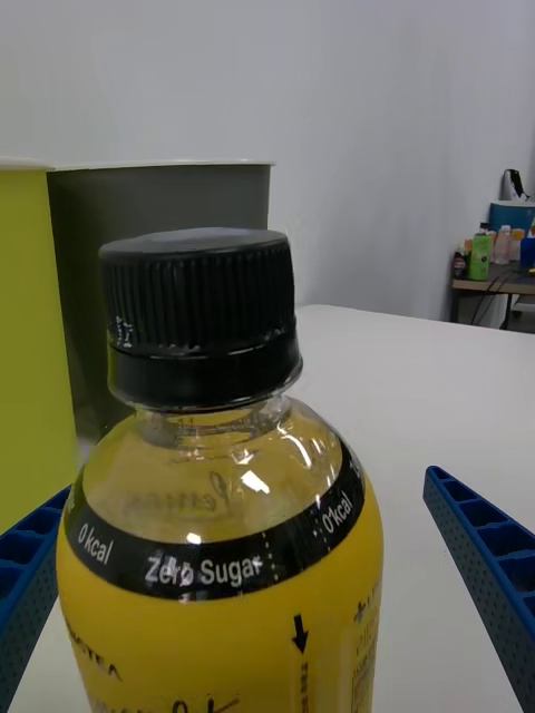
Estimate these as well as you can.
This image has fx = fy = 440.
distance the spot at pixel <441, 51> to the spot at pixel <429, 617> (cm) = 129.7
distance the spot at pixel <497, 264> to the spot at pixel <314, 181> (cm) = 138.4
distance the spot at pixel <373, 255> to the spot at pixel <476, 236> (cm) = 76.0
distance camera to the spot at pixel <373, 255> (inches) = 39.5
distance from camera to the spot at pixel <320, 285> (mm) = 829
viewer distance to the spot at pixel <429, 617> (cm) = 22.8
